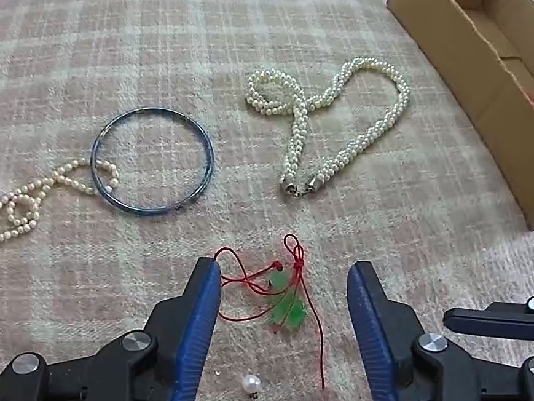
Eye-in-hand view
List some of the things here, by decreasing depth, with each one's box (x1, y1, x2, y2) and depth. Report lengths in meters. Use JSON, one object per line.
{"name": "pearl necklace", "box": [246, 57, 410, 196], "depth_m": 0.244}
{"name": "white pearl earring", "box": [241, 374, 262, 399], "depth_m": 0.155}

